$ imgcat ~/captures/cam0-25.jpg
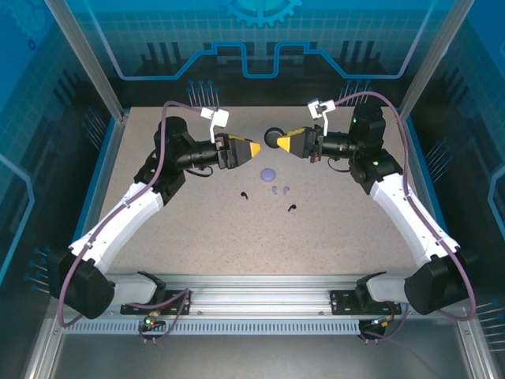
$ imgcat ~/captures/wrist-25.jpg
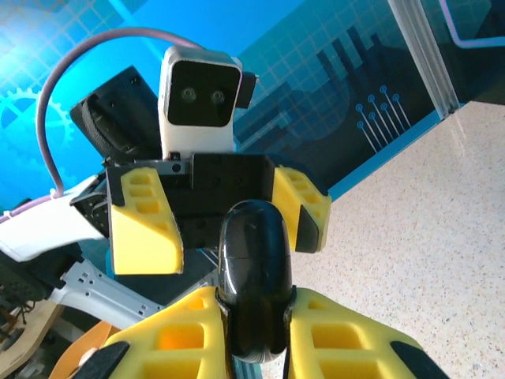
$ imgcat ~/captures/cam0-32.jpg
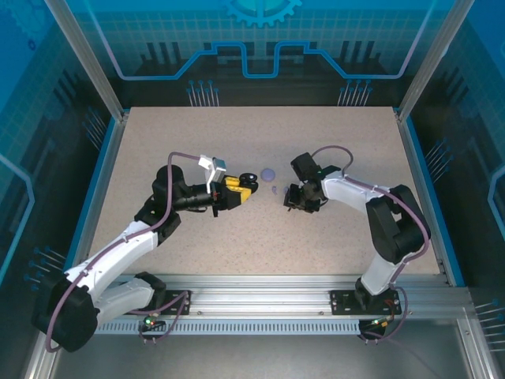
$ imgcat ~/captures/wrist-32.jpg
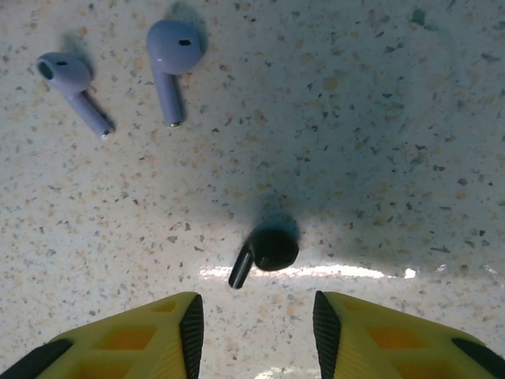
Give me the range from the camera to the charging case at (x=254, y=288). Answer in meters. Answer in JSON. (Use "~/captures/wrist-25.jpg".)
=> {"answer_m": 0.079}
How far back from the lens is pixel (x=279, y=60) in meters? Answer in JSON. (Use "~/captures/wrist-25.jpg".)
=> {"answer_m": 0.704}
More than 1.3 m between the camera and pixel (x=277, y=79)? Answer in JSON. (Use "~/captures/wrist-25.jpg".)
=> {"answer": false}
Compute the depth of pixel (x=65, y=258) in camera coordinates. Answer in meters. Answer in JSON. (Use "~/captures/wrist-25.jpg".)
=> {"answer_m": 0.457}
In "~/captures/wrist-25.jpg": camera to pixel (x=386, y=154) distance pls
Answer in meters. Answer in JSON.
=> {"answer_m": 0.798}
